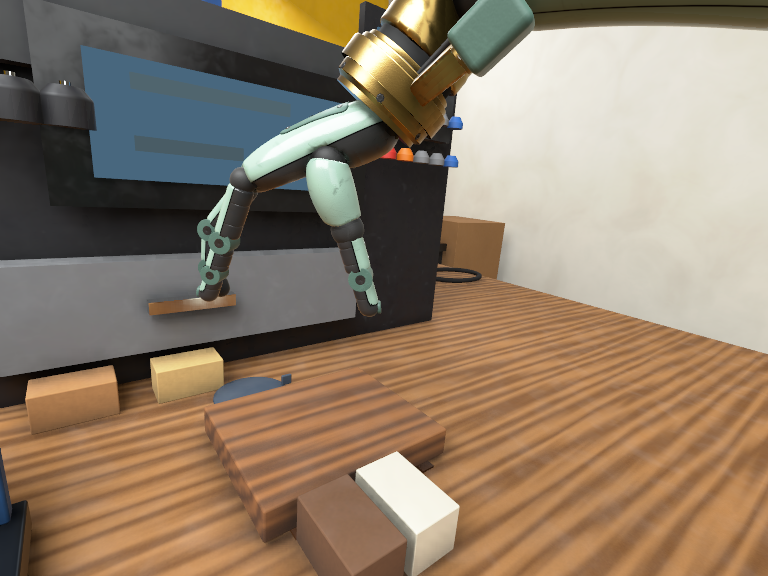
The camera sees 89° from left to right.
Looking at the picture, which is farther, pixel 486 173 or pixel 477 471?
pixel 486 173

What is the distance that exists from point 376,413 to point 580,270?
2.473 m

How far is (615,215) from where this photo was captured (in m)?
2.427

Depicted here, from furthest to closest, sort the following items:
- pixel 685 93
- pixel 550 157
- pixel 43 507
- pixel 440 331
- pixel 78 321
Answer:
1. pixel 550 157
2. pixel 685 93
3. pixel 440 331
4. pixel 78 321
5. pixel 43 507

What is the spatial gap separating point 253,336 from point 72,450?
0.339 meters

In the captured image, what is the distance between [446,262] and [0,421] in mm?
2331

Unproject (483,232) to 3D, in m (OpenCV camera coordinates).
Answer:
(0.685, -0.382, 2.703)

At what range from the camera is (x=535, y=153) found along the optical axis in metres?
2.800

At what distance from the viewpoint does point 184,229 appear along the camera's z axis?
669mm

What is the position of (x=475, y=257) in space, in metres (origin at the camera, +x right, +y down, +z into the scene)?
(0.633, -0.211, 2.716)

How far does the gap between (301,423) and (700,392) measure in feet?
2.656

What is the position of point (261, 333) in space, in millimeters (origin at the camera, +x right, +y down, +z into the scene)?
(-251, 93, 804)

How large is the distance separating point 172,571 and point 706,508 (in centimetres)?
61.3

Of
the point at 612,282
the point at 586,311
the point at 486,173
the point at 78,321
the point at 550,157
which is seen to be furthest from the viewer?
the point at 486,173

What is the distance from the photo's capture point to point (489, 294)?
145.9 cm

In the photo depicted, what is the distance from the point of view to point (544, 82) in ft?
8.855

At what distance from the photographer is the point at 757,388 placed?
84.4 cm

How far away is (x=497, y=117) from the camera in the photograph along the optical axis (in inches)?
118.69

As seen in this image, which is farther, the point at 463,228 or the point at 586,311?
the point at 463,228

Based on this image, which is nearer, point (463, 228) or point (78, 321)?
point (78, 321)

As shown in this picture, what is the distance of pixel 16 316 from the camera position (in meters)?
0.524

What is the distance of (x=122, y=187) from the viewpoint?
55.7cm

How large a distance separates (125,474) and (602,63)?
300.1 centimetres
